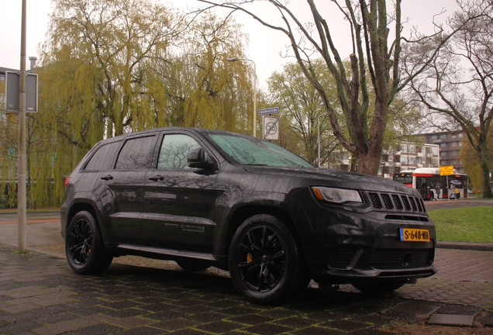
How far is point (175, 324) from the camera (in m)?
3.666
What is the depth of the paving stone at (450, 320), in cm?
384.4
